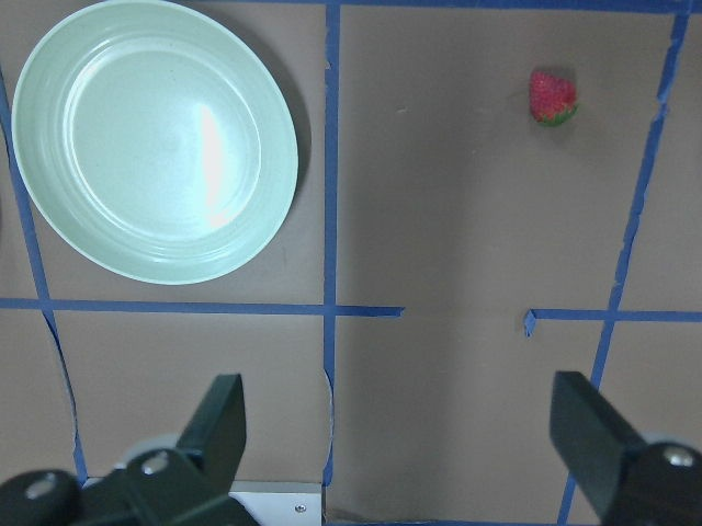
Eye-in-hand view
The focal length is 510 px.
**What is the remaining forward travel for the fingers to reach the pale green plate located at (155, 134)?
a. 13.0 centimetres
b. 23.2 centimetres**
b

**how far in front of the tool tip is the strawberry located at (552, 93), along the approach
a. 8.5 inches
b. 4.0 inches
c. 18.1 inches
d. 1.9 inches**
a

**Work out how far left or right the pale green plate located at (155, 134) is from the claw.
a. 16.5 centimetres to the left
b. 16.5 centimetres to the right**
a

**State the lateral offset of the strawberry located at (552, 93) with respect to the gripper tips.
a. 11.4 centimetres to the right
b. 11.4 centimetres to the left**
a

